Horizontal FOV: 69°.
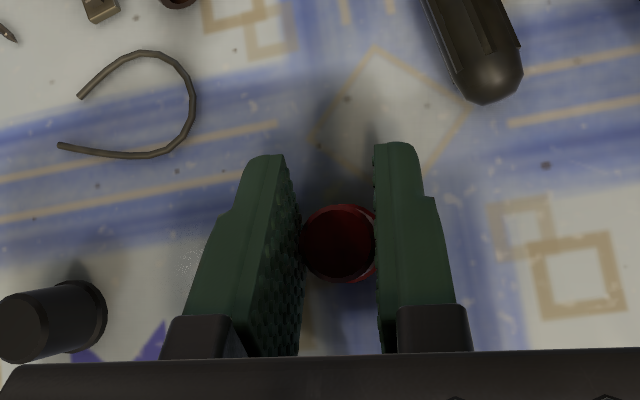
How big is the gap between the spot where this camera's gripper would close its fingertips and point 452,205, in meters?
0.038

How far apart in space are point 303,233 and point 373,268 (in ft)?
0.099

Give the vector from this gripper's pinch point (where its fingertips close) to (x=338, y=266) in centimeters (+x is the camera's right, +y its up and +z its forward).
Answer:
(0.0, -1.7, -1.0)

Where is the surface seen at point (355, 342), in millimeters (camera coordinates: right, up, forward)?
(11, -45, 145)

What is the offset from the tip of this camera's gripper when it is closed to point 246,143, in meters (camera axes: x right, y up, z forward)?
(-0.030, 0.020, 0.026)

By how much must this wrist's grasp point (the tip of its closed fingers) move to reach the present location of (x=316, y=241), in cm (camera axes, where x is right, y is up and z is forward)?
(-0.6, -1.1, -0.8)

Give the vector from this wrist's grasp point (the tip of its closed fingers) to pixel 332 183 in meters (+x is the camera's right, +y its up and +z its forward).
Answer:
(-0.001, 0.006, 0.020)

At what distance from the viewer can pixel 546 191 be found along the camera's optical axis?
0.140 metres

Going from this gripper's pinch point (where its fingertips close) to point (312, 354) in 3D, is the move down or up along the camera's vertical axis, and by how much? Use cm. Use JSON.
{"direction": "down", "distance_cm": 4.9}

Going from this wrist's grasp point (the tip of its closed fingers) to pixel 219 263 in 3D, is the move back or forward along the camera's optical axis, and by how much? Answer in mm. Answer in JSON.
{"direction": "back", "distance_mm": 38}

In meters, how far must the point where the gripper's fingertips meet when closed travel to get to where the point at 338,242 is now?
0.014

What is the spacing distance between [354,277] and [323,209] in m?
0.020

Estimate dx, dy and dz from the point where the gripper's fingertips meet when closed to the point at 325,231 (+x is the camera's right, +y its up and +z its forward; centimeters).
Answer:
(-0.4, -0.8, -0.9)

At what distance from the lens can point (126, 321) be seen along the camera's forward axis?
0.522ft

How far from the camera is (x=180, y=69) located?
0.160 metres

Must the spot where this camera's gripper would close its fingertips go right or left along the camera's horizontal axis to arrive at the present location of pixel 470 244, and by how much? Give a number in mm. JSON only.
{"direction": "right", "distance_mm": 41}

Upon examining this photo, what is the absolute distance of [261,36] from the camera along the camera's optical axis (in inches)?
6.29

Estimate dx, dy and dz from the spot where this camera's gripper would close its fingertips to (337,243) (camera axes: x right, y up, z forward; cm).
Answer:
(-0.1, -1.1, -0.9)

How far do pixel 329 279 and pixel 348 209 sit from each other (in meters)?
0.019

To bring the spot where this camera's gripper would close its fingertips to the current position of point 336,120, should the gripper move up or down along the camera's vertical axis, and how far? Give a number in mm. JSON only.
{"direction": "up", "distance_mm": 27}
